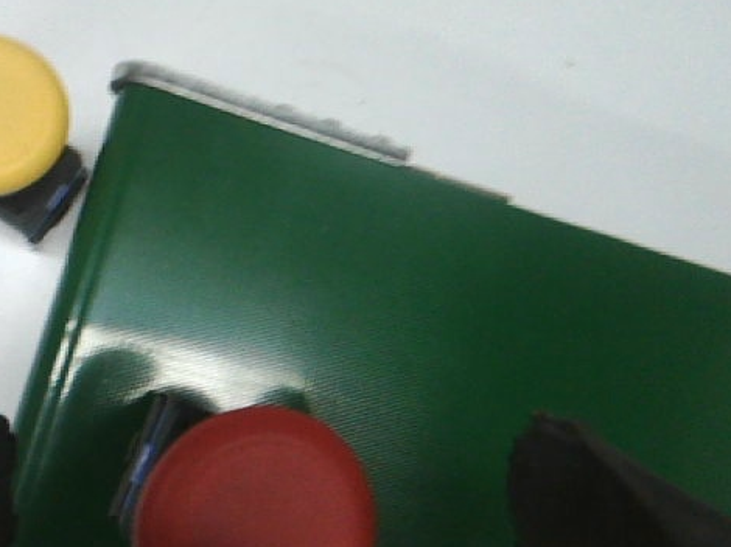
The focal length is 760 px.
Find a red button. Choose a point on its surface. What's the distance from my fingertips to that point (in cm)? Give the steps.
Where the fingertips would meet: pixel (266, 515), depth ≈ 11.6 cm
Red button: pixel (255, 530), depth ≈ 12.9 cm
Forward = object depth - fingertip depth = 12.9 - 11.6 = 1.3 cm
Right of the fingertips ≈ -0.2 cm
Down from the fingertips ≈ 0.6 cm
Straight-line distance = √(forward² + right² + down²) = √(1.3² + (-0.2)² + 0.6²) = 1.4 cm
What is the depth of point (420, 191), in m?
0.210
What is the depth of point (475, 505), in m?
0.206
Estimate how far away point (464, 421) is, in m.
0.208
